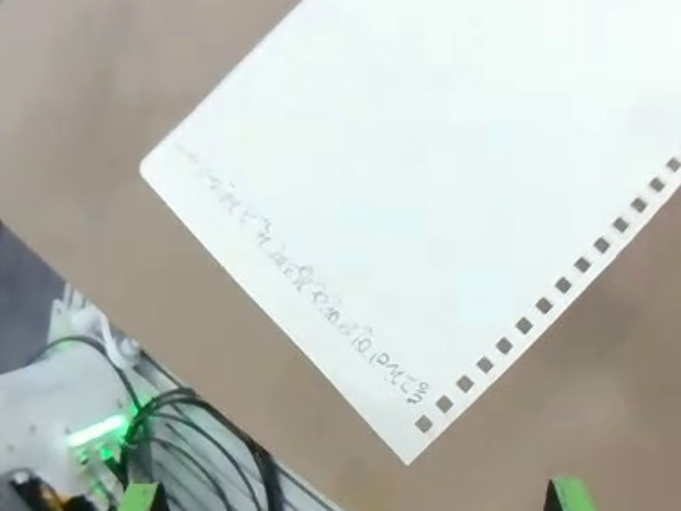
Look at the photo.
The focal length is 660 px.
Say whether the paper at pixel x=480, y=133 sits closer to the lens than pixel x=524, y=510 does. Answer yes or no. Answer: Yes
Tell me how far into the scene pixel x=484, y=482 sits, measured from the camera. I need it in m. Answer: ~0.359 m
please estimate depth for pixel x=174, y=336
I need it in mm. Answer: ~494 mm
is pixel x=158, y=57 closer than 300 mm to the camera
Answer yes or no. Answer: No
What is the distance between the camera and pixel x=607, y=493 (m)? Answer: ~0.318 m
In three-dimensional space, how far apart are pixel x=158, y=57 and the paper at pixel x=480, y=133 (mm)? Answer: ~358 mm
